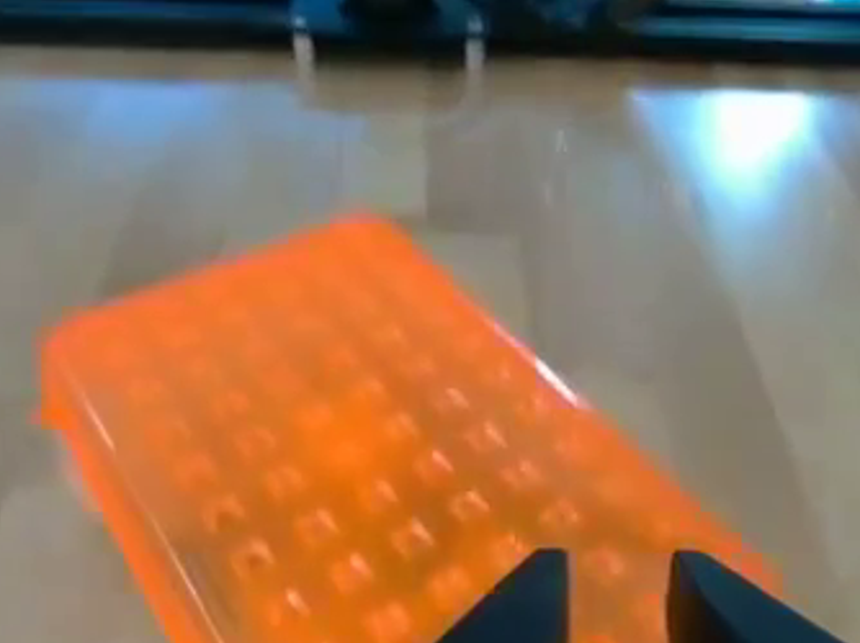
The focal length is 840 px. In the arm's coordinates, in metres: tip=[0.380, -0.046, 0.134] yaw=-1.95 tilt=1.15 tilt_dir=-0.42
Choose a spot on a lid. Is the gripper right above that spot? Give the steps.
Lid: at (354, 443)
Where the gripper would land: below the picture
Offset right in the picture: about -0.057 m
Offset up in the picture: about 0.099 m
Picture right, in the arm's axes = (cos(yaw), sin(yaw)) = (cos(-1.95), sin(-1.95)) = (-0.370, -0.929)
Picture up, in the arm's axes = (-sin(yaw), cos(yaw)) = (0.929, -0.370)
Move = offset right * picture right + offset up * picture up = -0.057 * (-0.370, -0.929) + 0.099 * (0.929, -0.370) = (0.113, 0.016) m
New position = tip + move = (0.380, -0.046) + (0.113, 0.016) = (0.493, -0.030) m
Distance to move = sqrt(0.113^2 + 0.016^2) = 0.114 m
Lined up (within 0.02 m)? 0.114 >= 0.02, so no
